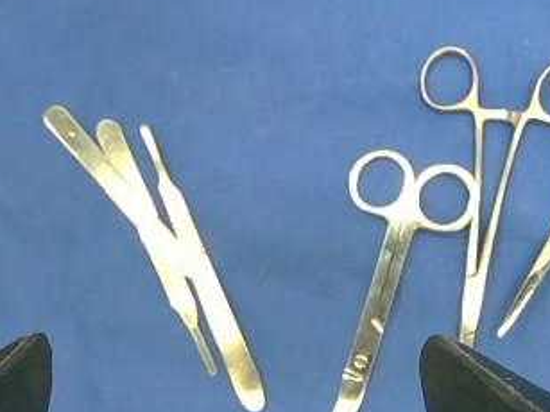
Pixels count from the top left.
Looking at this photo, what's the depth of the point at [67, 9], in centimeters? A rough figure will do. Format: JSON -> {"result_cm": 35}
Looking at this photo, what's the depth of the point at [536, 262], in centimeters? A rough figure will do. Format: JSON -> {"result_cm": 29}
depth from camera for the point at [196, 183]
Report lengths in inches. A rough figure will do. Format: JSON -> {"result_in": 12}
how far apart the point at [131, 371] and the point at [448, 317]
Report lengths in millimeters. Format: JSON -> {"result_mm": 138}
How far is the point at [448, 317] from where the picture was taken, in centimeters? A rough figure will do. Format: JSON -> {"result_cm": 29}
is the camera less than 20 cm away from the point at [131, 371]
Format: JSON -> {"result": false}
